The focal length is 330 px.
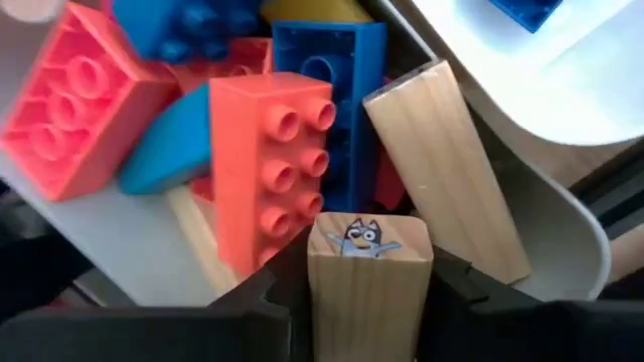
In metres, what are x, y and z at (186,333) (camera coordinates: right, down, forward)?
(-0.016, 0.016, 0.036)

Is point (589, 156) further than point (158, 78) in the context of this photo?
Yes

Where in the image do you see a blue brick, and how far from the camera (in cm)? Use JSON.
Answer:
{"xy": [337, 92], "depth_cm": 9.9}

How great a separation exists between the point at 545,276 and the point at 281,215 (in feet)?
0.272

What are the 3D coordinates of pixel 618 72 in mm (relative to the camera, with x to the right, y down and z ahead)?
(82, -32, 92)

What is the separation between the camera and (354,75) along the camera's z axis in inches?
3.66

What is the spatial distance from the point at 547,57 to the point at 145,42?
141mm

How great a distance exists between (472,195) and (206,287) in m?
0.110

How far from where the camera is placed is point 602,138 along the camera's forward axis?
0.073 meters

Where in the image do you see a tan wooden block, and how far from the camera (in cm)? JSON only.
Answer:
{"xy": [368, 288], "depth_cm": 7.6}

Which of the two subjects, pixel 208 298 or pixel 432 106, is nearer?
pixel 432 106

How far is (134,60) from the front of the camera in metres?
0.101

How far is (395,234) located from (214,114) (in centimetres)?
5.9

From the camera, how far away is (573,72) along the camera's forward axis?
0.356ft

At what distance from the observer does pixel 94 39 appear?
0.102m

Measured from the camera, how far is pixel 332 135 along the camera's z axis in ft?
0.345

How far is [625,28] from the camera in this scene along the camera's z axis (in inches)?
4.41

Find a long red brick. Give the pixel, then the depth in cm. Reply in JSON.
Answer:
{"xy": [271, 166], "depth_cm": 9.0}

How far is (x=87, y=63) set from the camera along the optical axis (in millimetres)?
102

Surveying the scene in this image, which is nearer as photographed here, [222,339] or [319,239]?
[222,339]
